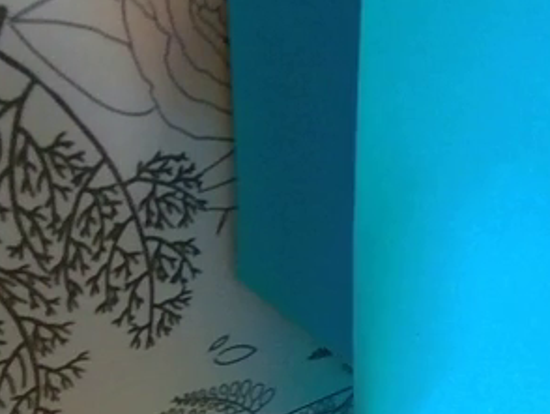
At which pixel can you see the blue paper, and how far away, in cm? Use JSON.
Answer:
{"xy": [526, 139], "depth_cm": 11.3}

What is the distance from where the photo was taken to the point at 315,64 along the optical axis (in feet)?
0.282

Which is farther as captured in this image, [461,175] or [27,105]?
[461,175]

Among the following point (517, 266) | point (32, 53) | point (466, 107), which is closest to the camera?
point (32, 53)

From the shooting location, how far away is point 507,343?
12.8 centimetres

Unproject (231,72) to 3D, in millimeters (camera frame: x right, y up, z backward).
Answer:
(-5, 15, -81)

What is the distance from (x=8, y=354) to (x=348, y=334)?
4.5 cm

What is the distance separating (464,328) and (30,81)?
0.079 m

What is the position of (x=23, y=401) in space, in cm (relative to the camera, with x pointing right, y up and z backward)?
(-2.7, -2.1, -8.0)

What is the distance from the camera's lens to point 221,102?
8.2 cm

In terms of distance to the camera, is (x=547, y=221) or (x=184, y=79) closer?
(x=184, y=79)

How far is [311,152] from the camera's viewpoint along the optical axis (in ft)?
0.295

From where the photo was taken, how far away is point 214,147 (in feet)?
0.272

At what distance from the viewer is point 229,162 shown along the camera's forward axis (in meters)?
0.085

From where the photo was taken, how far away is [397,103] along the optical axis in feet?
0.307

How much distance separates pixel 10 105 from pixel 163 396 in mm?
40

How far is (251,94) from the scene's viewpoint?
8.3cm
